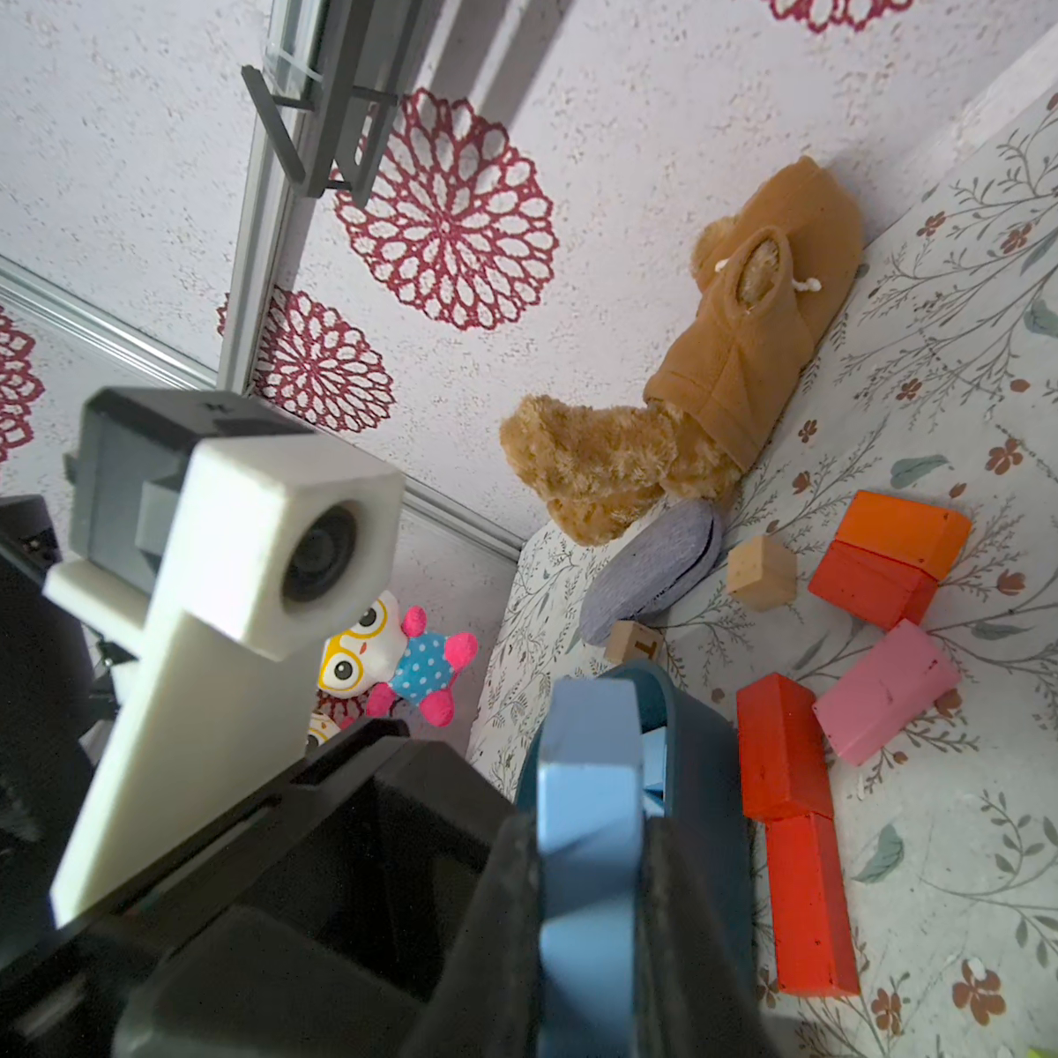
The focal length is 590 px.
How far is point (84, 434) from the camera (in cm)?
9.2
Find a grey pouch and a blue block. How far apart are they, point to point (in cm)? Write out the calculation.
Grey pouch: at (663, 563), depth ≈ 42.9 cm
Blue block: at (569, 942), depth ≈ 7.8 cm
Gap in the image plane ≈ 6.0 cm
Depth gap = 42.9 − 7.8 = 35.1 cm
Straight-line distance = √(gap in the image plane² + depth gap²) = √(6.0² + 35.1²) = 35.6 cm
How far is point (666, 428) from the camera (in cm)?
40.0
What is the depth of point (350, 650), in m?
0.657
